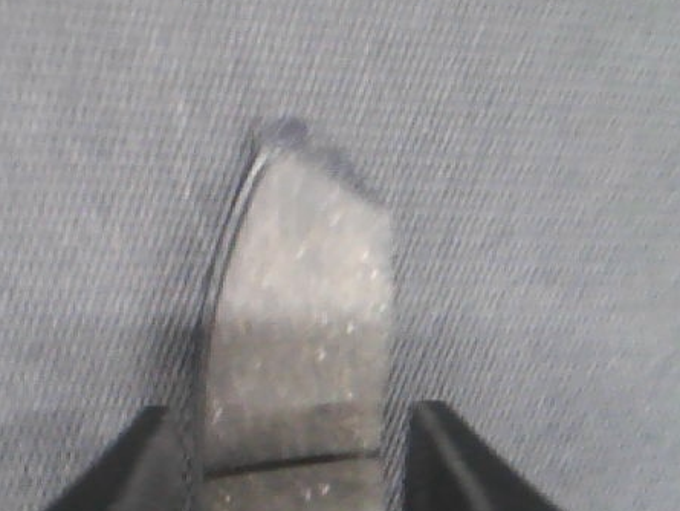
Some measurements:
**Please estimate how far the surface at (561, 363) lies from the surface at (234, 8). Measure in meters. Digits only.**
0.095

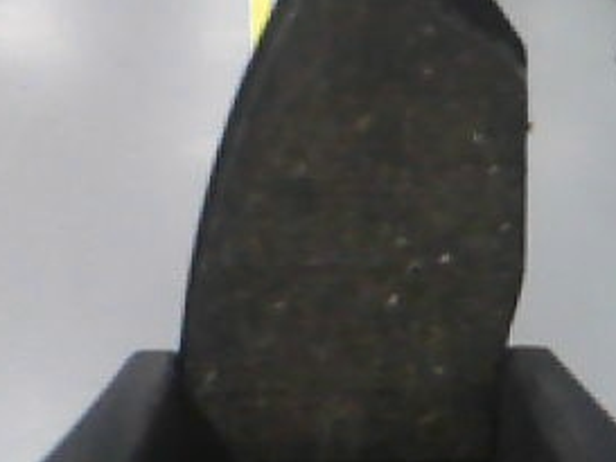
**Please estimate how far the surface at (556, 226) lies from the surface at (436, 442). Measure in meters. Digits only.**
2.048

